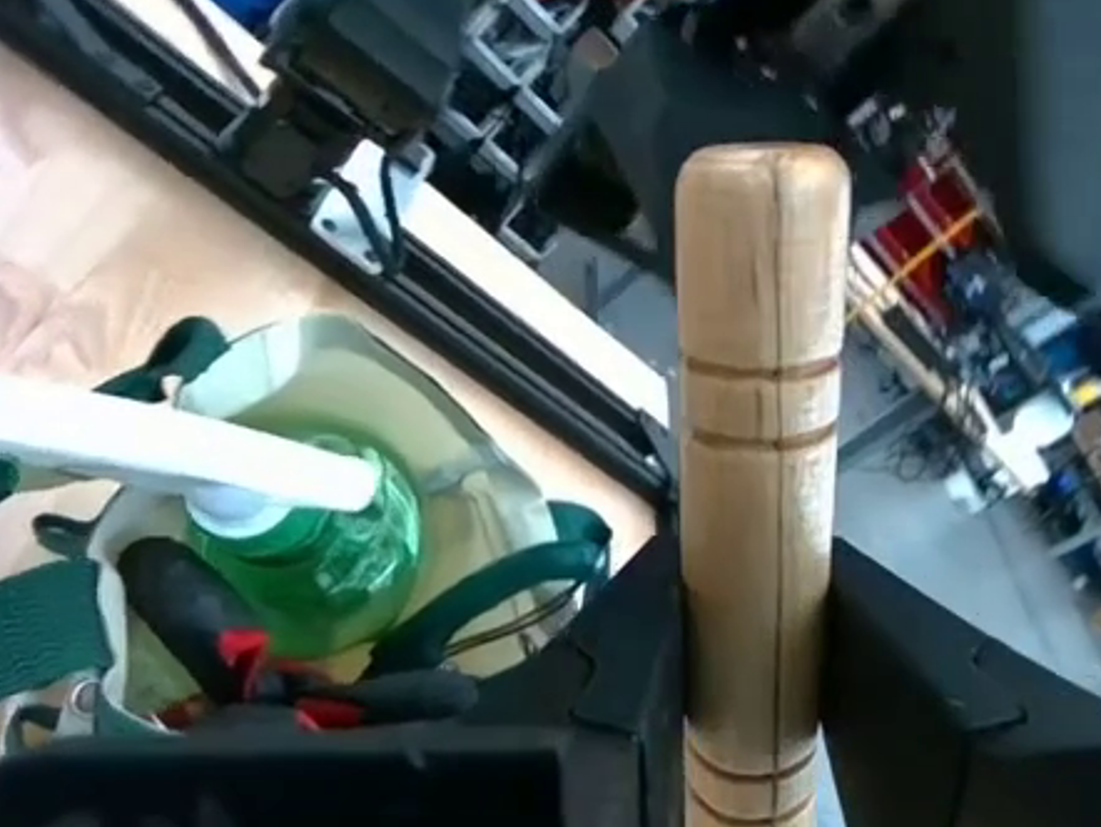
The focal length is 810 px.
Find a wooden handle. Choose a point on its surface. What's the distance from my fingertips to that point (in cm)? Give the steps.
Where the fingertips would meet: at (738, 567), depth ≈ 10.9 cm
Wooden handle: at (765, 193), depth ≈ 7.4 cm
Forward = object depth - fingertip depth = 7.4 - 10.9 = -3.5 cm
Right of the fingertips ≈ -0.1 cm
Down from the fingertips ≈ -4.1 cm
Distance = sqrt(forward^2 + right^2 + down^2) = sqrt((-3.5)^2 + (-0.1)^2 + (-4.1)^2) = 5.4 cm
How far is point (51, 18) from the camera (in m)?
0.41
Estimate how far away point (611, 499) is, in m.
0.61
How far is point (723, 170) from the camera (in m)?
0.07
